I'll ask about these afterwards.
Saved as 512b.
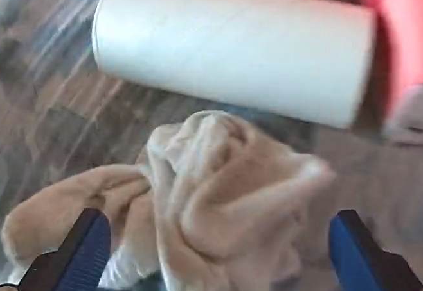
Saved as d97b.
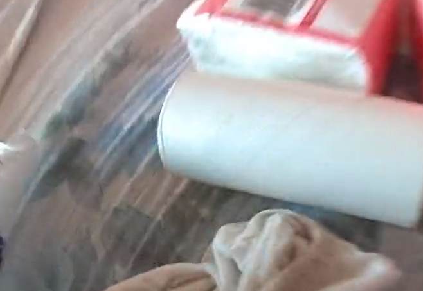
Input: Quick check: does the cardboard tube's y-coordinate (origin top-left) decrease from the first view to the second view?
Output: no
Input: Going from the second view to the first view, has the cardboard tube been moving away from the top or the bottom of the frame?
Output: the bottom
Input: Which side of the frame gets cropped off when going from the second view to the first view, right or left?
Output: left
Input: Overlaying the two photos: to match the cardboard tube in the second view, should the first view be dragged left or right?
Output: right
